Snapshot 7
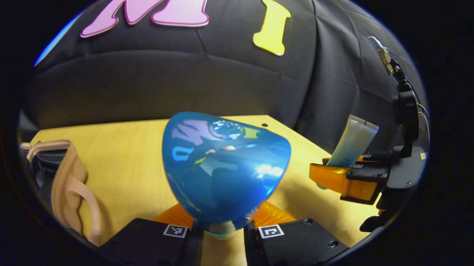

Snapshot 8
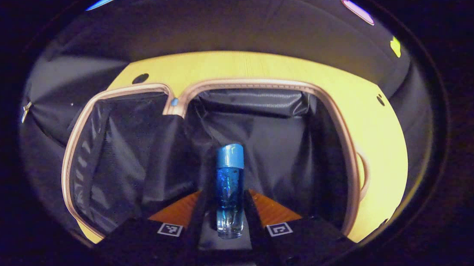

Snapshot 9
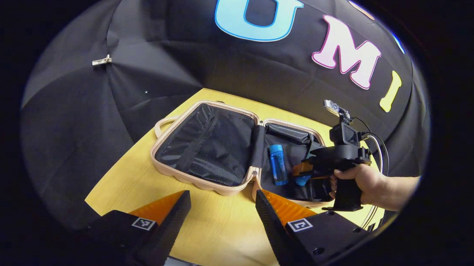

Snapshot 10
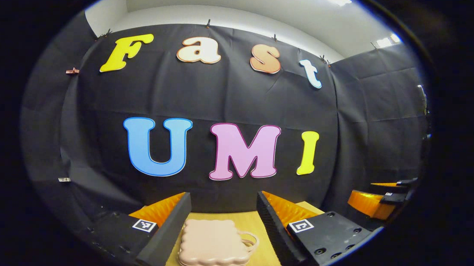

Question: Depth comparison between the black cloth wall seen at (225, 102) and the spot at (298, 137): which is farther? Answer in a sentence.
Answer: As for the black cloth wall seen at (225, 102) and the spot at (298, 137), the farther away is the spot at (298, 137).

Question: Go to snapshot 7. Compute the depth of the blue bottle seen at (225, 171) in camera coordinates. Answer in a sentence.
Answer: The distance from the camera to the blue bottle seen at (225, 171) is 5.4 centimeters.

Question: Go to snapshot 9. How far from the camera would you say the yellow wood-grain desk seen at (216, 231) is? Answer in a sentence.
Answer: The yellow wood-grain desk seen at (216, 231) appears at a camera distance of 21.4 centimeters.

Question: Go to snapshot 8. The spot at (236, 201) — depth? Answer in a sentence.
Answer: Seen from the camera, the spot at (236, 201) lies at a depth of 13.7 centimeters.

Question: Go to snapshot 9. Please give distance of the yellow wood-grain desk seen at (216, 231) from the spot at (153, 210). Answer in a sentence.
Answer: Going straight from the yellow wood-grain desk seen at (216, 231) to the spot at (153, 210) covers 20.7 centimeters.

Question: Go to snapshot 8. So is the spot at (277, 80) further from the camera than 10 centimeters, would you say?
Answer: yes

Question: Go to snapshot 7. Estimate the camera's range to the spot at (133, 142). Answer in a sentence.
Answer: The spot at (133, 142) has a depth from the camera of 25.7 centimeters.

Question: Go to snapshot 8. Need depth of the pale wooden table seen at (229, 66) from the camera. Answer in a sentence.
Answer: The z-distance from the camera to the pale wooden table seen at (229, 66) is 31.8 centimeters.

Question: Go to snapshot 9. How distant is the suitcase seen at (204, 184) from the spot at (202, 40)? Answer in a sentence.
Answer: From the spot at (202, 40) to the suitcase seen at (204, 184) it is 57.0 centimeters.

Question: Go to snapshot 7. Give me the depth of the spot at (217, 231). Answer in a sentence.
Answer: The estimated depth of the spot at (217, 231) from the camera is 7.2 centimeters.

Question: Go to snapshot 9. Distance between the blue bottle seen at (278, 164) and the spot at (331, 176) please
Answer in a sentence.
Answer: The vector from the blue bottle seen at (278, 164) to the spot at (331, 176) has a length of 16.3 centimeters.

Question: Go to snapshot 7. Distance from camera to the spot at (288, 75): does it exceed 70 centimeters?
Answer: no

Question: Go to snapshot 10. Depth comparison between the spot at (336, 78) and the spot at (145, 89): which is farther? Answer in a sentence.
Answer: Between the spot at (336, 78) and the spot at (145, 89), the more distant from the lens is the spot at (336, 78).

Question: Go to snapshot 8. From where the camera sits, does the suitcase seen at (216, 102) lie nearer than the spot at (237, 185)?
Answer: no

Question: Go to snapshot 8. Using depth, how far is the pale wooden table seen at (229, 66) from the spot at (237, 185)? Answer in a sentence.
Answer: A straight line from the pale wooden table seen at (229, 66) to the spot at (237, 185) would be 31.3 centimeters long.

